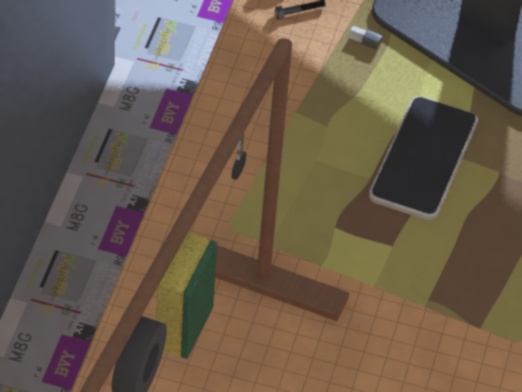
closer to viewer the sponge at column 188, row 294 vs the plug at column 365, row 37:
sponge
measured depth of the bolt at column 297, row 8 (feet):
7.8
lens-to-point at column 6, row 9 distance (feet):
8.5
